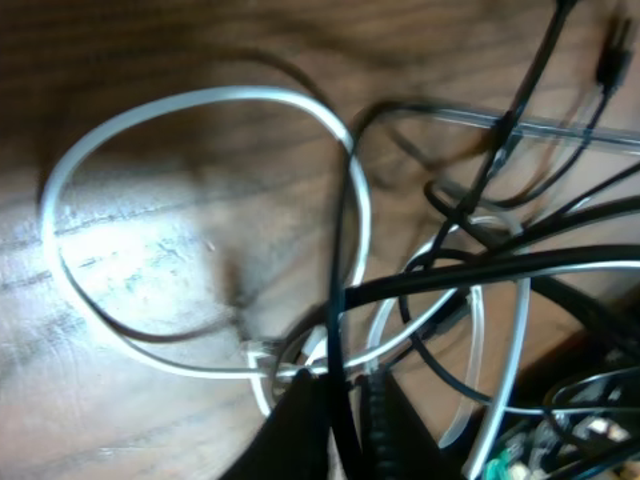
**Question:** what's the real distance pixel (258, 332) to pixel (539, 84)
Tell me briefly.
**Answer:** Measured in 3D, the distance from pixel (258, 332) to pixel (539, 84) is 0.151m.

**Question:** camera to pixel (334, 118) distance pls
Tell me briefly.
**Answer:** From the lens, pixel (334, 118) is about 0.135m away.

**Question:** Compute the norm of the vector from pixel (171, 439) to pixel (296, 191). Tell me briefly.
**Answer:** From pixel (171, 439) to pixel (296, 191) it is 0.103m.

